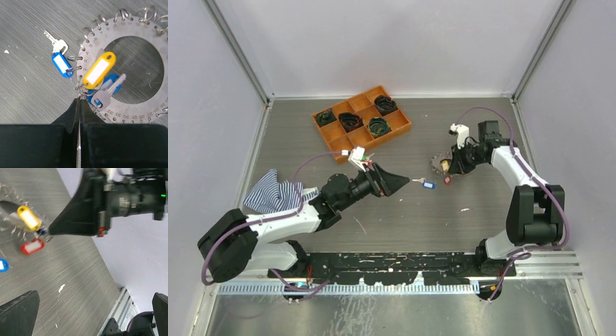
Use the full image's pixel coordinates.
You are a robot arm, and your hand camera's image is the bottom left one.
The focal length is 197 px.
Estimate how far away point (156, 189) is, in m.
0.319
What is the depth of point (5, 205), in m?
0.391
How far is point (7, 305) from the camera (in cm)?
10.9
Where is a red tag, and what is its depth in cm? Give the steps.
Location: (32, 246)
Endpoints: (20, 252), (43, 241)
Size in the image = √((43 - 20)² + (252 - 241)²) = 25 px
Actual size ≈ 4.7 cm
Depth = focal length · actual size / size in the image = 197 · 4.7 / 25 = 37.0 cm
